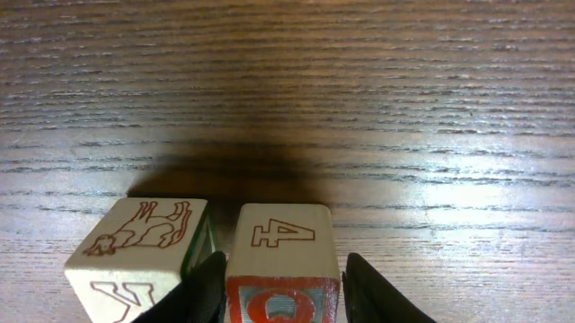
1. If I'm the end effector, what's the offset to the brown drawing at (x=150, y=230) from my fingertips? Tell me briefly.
1.5 inches left, 0.7 inches up and 0.1 inches back.
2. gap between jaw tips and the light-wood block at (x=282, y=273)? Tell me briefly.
Around 0.9 inches, I'd say.
